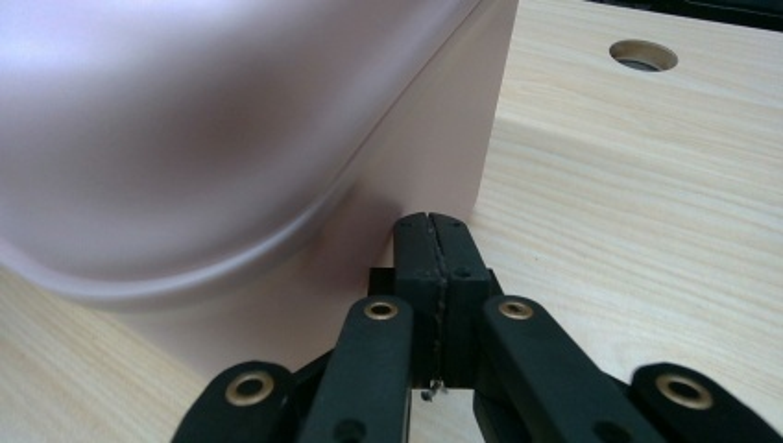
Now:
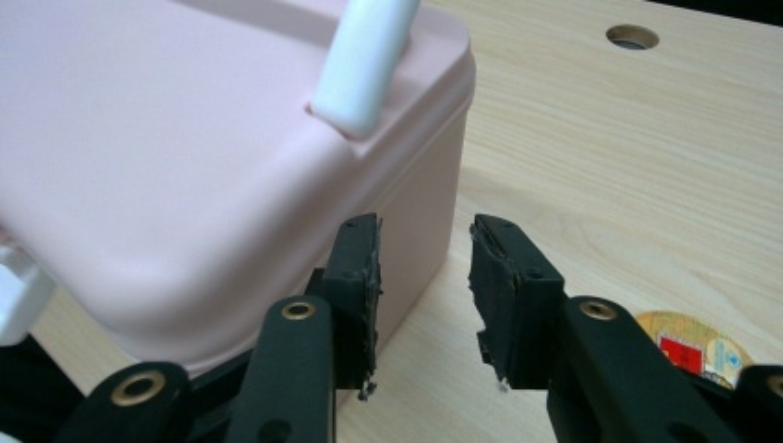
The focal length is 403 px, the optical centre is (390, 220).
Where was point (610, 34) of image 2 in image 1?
[613, 51]
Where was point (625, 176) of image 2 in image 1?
[692, 266]
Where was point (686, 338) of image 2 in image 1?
out of view
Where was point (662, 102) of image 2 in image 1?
[708, 143]
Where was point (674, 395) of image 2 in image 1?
on the gripper
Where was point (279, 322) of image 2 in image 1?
on the gripper
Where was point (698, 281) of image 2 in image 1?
out of view
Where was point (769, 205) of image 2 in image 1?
out of view
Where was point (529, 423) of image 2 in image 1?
out of view
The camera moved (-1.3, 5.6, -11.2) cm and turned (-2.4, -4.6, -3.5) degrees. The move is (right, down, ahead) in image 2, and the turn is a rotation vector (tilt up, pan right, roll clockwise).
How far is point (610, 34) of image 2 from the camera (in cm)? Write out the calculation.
Same point in image 1: (613, 51)
Lens distortion: small
Without the rotation = (613, 51) rotated by (2.4, 4.6, 3.5) degrees = (673, 37)
Parallax in x = 673 − 610 = 63 px
Pixels from centre = 673 − 390 = 283 px
Depth = (focal length × move right − pixels from centre × move ahead) ÷ parallax = (403 × (-1.3) − 283 × (-11.2)) ÷ 63 = (-523.9 − (-3169.6)) ÷ 63 = 2645.7 ÷ 63 = 42.0 cm
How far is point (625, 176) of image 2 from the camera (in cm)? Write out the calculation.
Same point in image 1: (692, 266)
Lens distortion: small
Without the rotation = (692, 266) rotated by (2.4, 4.6, 3.5) degrees = (741, 272)
Parallax in x = 741 − 625 = 116 px
Pixels from centre = 741 − 390 = 351 px
Depth = (focal length × move right − pixels from centre × move ahead) ÷ parallax = (403 × (-1.3) − 351 × (-11.2)) ÷ 116 = (-523.9 − (-3931.2)) ÷ 116 = 3407.3 ÷ 116 = 29.4 cm
